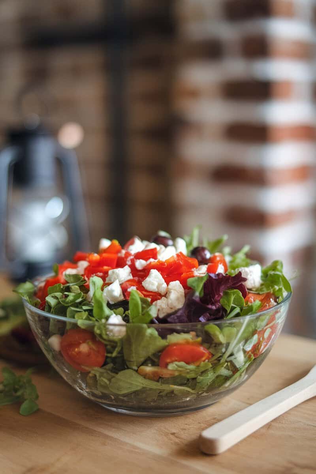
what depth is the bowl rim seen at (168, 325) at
About 63.8 cm.

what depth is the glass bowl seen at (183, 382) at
About 66.3 cm.

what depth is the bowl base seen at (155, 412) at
About 69.6 cm.

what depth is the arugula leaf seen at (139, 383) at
About 65.4 cm.

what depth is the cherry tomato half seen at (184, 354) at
About 64.4 cm.

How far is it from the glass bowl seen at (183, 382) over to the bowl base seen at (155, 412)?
5.1 cm

